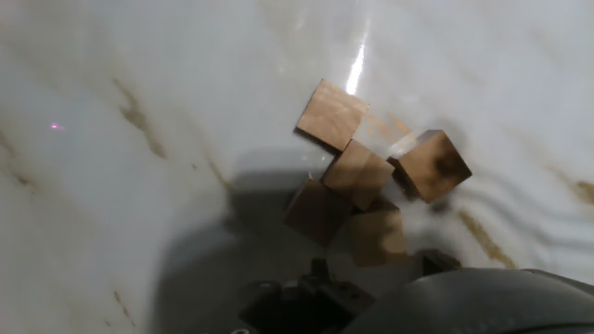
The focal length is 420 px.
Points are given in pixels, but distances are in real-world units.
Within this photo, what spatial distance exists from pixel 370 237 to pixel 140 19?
18.7cm

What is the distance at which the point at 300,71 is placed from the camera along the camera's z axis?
25.5cm

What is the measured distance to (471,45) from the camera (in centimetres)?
25.3

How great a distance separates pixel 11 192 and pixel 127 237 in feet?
0.255

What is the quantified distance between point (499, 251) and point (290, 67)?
0.173m

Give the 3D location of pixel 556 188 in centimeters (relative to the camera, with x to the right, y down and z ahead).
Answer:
(15.5, 1.2, 25.9)

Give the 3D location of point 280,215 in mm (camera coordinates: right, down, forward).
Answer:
(-14, 29, 262)

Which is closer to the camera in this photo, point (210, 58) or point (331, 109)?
point (331, 109)

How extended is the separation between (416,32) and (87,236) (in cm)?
23.8

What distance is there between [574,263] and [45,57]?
35.0 centimetres

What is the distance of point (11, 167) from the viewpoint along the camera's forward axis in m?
0.262

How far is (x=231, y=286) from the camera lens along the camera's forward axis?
10.46 inches

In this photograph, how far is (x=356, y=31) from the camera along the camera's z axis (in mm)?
253

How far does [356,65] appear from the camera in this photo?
25.4cm

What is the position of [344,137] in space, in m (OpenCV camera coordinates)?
(0.023, -0.017, 0.228)

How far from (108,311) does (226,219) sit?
0.317ft

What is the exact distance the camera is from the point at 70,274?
267 millimetres

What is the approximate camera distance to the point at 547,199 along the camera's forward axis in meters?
0.259

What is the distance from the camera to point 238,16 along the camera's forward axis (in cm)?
25.2

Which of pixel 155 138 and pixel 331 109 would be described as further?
pixel 155 138

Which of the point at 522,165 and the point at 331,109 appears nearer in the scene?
the point at 331,109
